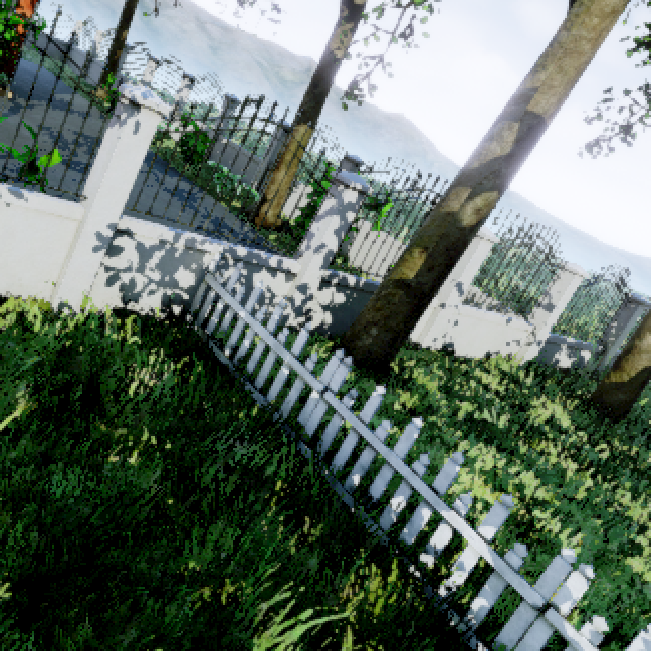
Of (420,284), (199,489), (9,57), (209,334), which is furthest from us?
(9,57)

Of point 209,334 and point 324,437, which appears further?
point 209,334

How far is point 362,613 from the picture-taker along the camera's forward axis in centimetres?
466

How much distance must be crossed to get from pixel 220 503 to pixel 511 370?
8788 mm

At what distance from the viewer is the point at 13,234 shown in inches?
237

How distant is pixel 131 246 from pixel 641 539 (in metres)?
6.62

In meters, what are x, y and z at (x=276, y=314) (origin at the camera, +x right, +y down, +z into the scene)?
(-0.56, -0.14, 6.85)

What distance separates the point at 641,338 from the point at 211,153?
49.2 ft

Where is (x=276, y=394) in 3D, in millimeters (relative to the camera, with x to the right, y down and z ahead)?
(-552, 687, 6708)

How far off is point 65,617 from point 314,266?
5.97m

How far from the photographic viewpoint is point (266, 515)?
5.34 m

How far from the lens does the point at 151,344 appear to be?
6.64 metres

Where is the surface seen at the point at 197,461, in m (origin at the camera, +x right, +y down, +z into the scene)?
(-1.11, 1.13, 5.47)

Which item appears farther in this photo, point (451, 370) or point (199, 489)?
point (451, 370)

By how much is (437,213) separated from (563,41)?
8.04 feet

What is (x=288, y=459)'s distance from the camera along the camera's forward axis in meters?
6.50

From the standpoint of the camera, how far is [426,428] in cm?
800

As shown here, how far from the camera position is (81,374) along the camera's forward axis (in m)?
5.60

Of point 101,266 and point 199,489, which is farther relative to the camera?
point 101,266

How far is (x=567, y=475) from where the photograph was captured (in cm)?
893

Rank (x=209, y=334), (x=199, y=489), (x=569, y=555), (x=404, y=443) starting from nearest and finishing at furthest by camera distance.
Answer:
(x=569, y=555) < (x=199, y=489) < (x=404, y=443) < (x=209, y=334)

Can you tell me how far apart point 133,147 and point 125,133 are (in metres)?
0.18

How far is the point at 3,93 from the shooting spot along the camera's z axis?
16.1 metres
